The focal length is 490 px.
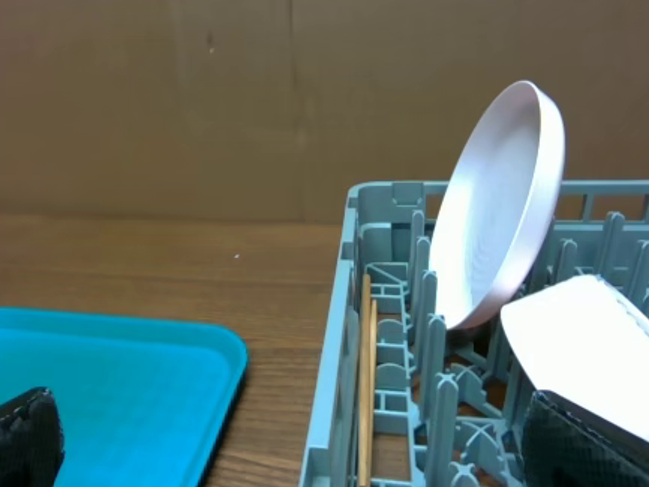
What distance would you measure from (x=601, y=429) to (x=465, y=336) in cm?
31.0

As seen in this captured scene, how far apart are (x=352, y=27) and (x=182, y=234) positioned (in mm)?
325

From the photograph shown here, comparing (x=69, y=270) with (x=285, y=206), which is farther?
(x=285, y=206)

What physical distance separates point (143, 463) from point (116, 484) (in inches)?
0.76

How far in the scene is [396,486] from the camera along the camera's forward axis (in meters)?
0.266

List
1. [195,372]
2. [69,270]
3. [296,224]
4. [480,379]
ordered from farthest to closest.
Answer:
[296,224] > [69,270] > [195,372] > [480,379]

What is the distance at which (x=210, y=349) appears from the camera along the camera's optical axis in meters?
0.401

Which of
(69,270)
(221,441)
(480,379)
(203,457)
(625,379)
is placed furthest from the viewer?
(69,270)

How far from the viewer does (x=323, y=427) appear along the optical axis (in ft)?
0.650

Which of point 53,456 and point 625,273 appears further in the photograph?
point 625,273

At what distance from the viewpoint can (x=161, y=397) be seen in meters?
0.353

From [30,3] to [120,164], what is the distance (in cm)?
22.3

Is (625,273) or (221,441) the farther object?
(625,273)

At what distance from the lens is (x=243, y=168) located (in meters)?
0.627

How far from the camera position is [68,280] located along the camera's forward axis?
0.525m

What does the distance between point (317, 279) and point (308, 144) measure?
0.182 m

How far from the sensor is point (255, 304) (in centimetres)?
47.0

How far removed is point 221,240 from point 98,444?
322 millimetres

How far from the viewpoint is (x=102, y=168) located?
0.664 m

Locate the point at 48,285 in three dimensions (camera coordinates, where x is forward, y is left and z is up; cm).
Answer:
(51.5, 30.5, -4.7)

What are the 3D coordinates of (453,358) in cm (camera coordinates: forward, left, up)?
(38.0, -9.8, -8.8)

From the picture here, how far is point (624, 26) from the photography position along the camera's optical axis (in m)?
0.495

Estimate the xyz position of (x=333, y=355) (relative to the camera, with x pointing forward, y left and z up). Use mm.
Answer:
(240, -4, -55)
